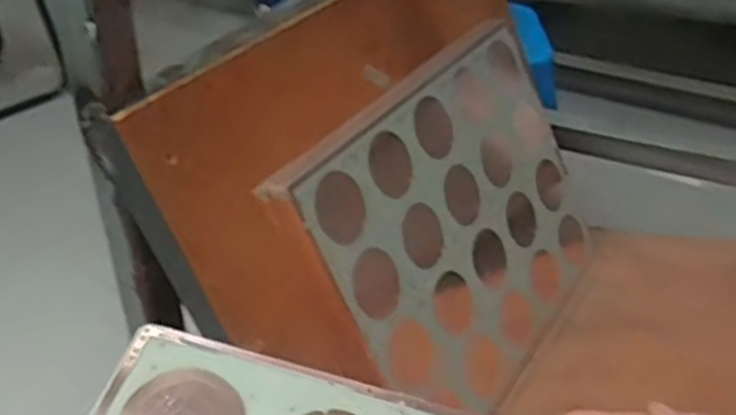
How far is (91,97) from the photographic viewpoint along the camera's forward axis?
0.57 meters

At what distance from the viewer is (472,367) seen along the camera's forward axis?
0.80m

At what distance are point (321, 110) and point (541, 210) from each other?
34.0 cm

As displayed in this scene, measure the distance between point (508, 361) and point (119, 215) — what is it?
0.45 metres

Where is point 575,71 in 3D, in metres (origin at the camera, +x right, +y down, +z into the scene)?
(0.492, -0.323, 1.894)

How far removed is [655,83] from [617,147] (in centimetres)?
85.5

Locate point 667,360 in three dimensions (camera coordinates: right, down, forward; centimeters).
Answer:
(32.3, 16.6, 85.7)

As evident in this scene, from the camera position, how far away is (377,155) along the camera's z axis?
72.3cm

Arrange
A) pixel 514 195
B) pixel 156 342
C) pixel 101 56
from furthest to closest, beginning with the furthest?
pixel 514 195, pixel 101 56, pixel 156 342

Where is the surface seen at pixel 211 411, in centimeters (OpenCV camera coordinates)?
(-8.0, 10.5, 39.8)

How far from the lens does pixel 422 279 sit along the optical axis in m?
0.75

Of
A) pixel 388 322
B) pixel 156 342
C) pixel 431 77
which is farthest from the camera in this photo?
pixel 431 77

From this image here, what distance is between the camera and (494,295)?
0.85 meters

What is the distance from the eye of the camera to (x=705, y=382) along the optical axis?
0.83 m

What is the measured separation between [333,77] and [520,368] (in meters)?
0.38

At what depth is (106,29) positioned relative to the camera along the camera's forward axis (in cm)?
54.9

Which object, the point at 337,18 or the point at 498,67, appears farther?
the point at 498,67

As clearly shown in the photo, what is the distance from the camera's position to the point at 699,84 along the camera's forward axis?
5.642 feet

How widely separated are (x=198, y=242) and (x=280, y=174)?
87 millimetres

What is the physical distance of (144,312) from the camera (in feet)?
2.19

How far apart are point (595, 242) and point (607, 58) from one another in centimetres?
90.2

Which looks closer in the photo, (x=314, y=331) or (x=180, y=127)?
(x=180, y=127)

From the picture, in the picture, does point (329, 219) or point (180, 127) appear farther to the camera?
point (329, 219)
